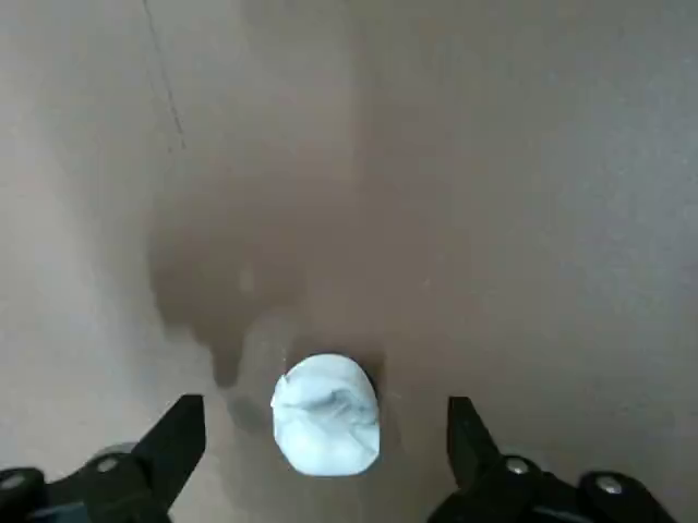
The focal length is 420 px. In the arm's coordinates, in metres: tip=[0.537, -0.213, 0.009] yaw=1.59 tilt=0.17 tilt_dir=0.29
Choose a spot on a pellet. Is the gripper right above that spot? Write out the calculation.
Pellet: pixel (324, 430)
Spot straight below the gripper: (328, 404)
Error right in the image ≈ -0.002 m
Error up in the image ≈ -0.004 m
Image right, in the arm's axes = (cos(yaw), sin(yaw)) = (cos(1.59), sin(1.59)) = (-0.019, 1.000)
Image up, in the arm's axes = (-sin(yaw), cos(yaw)) = (-1.000, -0.019)
Move = error right * image right + error up * image up = -0.002 * (-0.019, 1.000) + (-0.004) * (-1.000, -0.019) = (0.004, -0.002) m
Goal = tip + move = (0.537, -0.213) + (0.004, -0.002) = (0.541, -0.215) m
Length of the move = sqrt(0.004^2 + (-0.002)^2) = 0.004 m
Lined up (within 0.02 m)? 0.004 < 0.02, so yes
